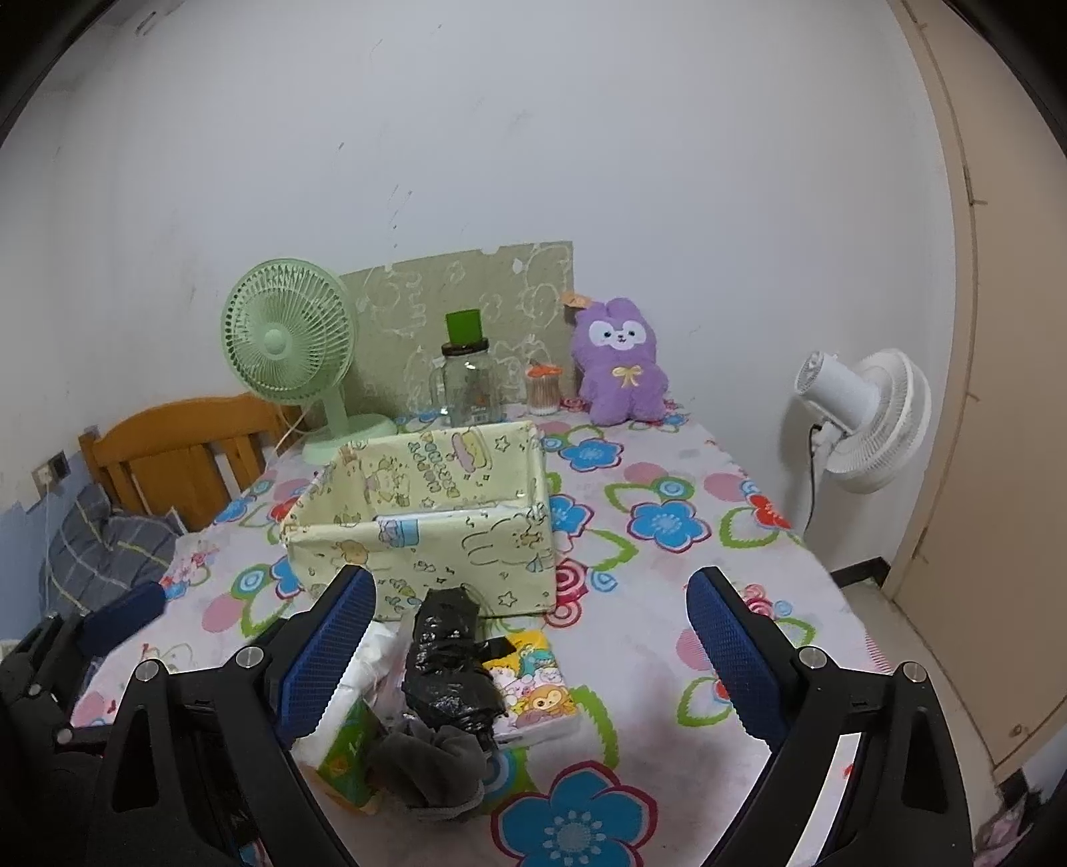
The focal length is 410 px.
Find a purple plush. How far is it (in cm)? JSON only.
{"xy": [619, 363], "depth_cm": 58.6}
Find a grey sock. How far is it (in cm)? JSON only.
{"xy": [425, 766], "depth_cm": 14.3}
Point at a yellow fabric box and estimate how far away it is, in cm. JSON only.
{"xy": [425, 519], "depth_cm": 25.0}
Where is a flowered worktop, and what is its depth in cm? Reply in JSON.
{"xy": [667, 594], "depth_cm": 29.3}
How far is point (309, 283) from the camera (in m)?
0.439
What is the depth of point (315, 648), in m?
0.072
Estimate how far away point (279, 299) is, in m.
0.434
